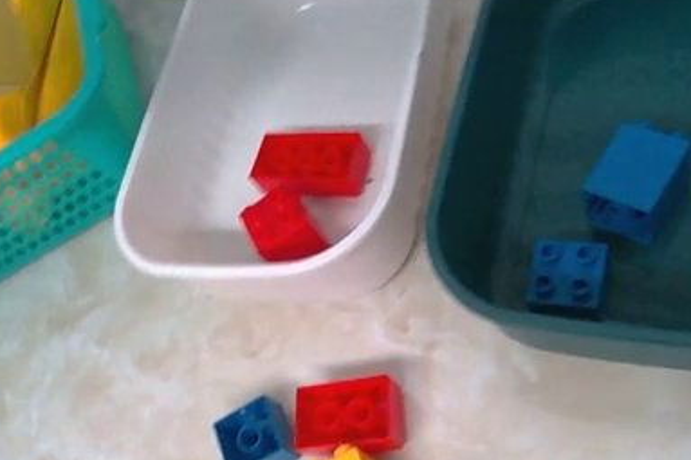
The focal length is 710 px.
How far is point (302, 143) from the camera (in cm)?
40.8
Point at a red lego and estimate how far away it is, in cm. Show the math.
Location: (349, 410)
Opposite edges: (296, 414), (403, 414)
Size in the image = 403 - 296 = 107 px
Actual size: about 5.1 cm
Distance = focal length * actual size / size in the image = 710 * 5.1 / 107 = 33.8 cm
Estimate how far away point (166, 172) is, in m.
0.414
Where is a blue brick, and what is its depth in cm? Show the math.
Location: (257, 441)
Opposite edges: (224, 458), (288, 423)
Size in the image = sqrt((288 - 224)^2 + (458 - 423)^2) = 73 px
Actual size: about 3.5 cm
Distance = focal length * actual size / size in the image = 710 * 3.5 / 73 = 34.0 cm
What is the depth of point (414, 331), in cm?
35.9
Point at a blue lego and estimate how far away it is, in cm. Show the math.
Location: (637, 184)
Opposite edges: (620, 234), (653, 131)
Size in the image = sqrt((653 - 620)^2 + (234 - 131)^2) = 108 px
Actual size: about 4.8 cm
Distance = focal length * actual size / size in the image = 710 * 4.8 / 108 = 31.6 cm
